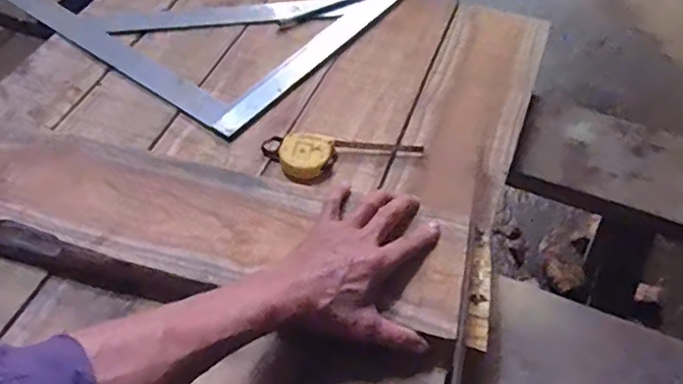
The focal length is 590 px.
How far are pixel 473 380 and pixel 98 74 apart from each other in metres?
0.592

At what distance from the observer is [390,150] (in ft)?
2.267

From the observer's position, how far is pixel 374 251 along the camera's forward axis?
1.735 feet

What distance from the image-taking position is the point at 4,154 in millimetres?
629

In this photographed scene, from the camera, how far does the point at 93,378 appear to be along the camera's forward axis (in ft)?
1.133

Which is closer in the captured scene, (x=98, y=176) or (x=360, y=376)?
(x=360, y=376)

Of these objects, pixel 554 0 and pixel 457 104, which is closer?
pixel 457 104

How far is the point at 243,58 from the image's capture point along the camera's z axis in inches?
31.07

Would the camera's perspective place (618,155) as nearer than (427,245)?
No

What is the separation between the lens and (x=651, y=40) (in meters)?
1.690

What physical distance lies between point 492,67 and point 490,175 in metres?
0.189

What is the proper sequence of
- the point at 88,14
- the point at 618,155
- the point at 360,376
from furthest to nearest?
1. the point at 88,14
2. the point at 618,155
3. the point at 360,376

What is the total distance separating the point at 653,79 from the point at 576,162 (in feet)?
3.310

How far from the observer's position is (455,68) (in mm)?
785

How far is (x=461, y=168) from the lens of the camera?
671 mm

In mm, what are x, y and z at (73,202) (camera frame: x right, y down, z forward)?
(-270, 10, 599)

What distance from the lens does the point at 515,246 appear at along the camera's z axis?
122.0cm

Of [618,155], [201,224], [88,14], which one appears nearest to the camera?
[201,224]

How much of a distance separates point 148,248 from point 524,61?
1.763 ft

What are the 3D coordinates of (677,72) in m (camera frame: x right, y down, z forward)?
(0.919, -0.328, 1.587)

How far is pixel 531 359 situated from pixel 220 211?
33.9 cm

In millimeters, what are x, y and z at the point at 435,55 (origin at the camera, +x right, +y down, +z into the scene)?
(129, -188, 801)

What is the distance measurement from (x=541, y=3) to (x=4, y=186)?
1572 mm
